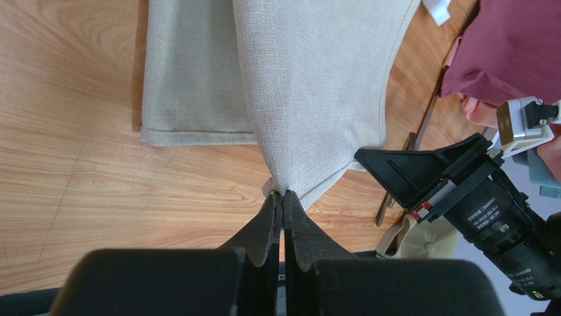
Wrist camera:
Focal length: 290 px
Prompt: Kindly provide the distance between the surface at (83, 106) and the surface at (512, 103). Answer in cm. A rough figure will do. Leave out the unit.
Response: 34

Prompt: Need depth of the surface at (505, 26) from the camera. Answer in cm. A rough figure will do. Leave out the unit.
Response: 42

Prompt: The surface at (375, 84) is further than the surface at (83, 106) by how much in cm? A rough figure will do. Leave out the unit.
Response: 16

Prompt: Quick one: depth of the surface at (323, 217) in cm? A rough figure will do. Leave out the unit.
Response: 37

